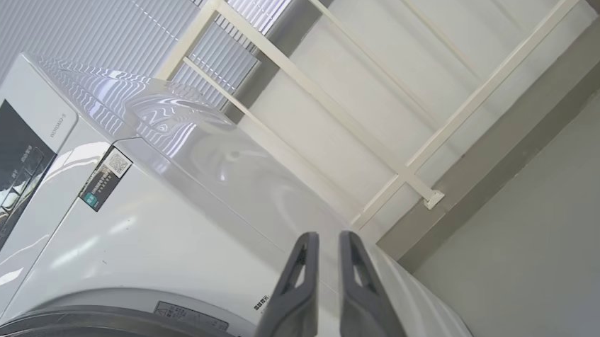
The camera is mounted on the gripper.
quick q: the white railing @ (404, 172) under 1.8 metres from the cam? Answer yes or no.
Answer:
Yes
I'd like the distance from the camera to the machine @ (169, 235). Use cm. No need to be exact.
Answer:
33 centimetres
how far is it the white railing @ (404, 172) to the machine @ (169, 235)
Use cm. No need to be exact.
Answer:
88 centimetres
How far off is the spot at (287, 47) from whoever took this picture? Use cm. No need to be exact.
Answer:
112 centimetres
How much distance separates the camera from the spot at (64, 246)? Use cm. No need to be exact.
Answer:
34 centimetres
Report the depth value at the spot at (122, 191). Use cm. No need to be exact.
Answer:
33 centimetres
